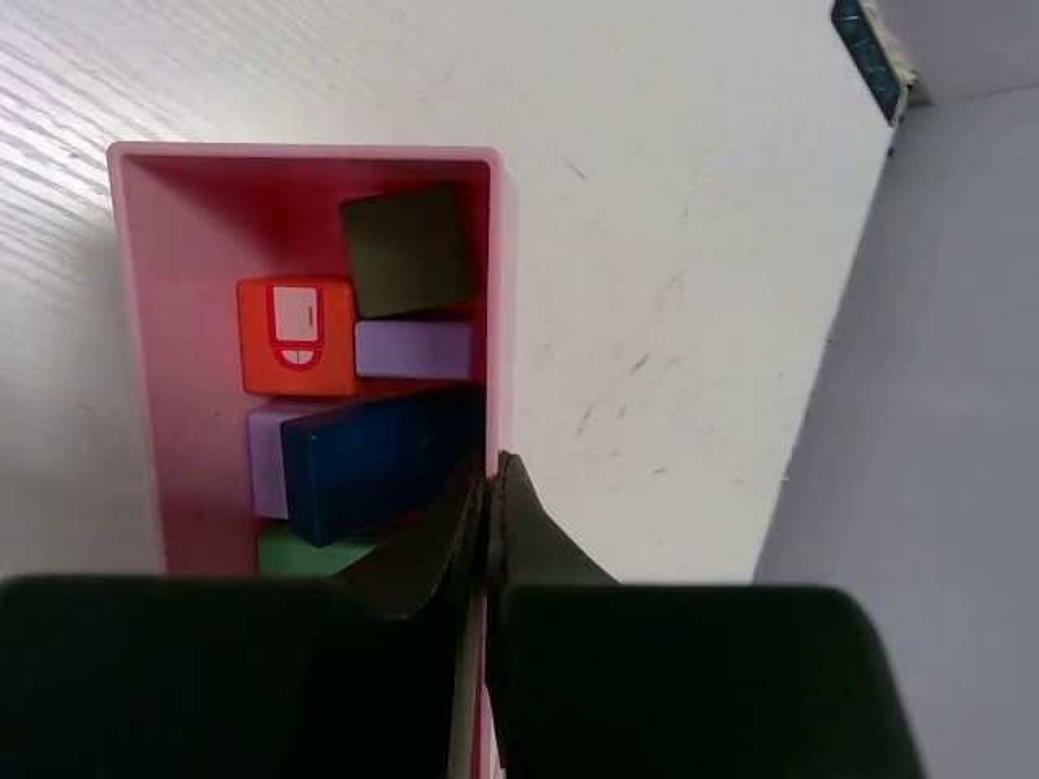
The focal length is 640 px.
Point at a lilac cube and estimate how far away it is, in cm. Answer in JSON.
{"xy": [392, 348], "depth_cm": 16.1}
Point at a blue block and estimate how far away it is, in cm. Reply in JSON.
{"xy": [366, 463], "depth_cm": 15.4}
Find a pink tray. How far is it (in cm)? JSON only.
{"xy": [211, 215], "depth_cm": 14.4}
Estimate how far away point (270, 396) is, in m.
0.170
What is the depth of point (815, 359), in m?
0.424
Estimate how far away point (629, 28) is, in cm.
28.5
